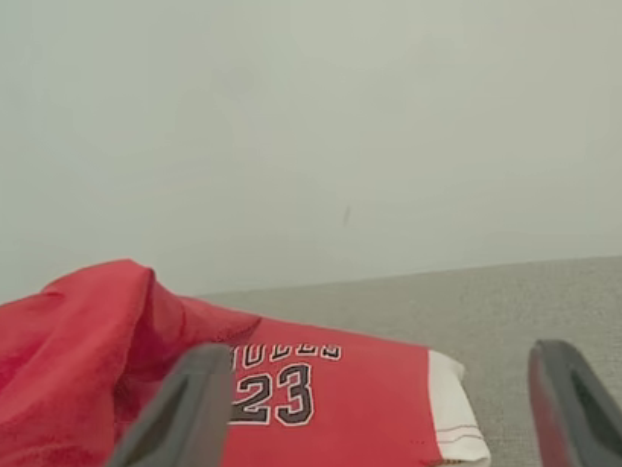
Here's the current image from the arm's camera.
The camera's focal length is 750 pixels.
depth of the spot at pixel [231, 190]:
68.4 cm
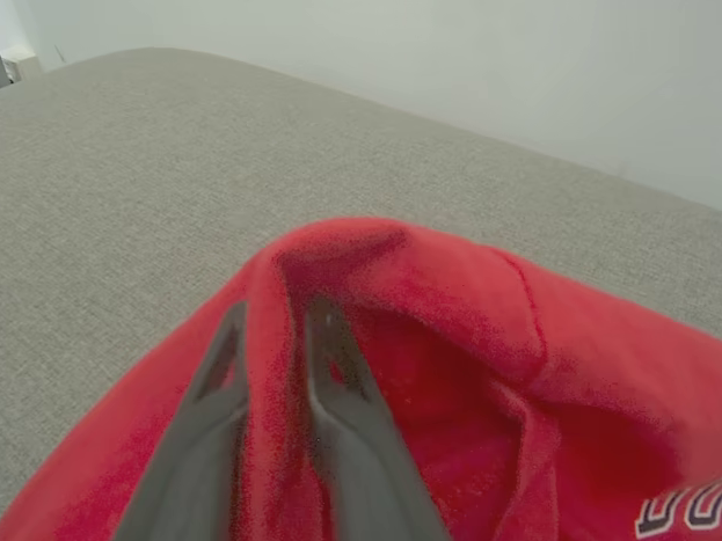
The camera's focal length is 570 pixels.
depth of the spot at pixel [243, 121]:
40.2 cm
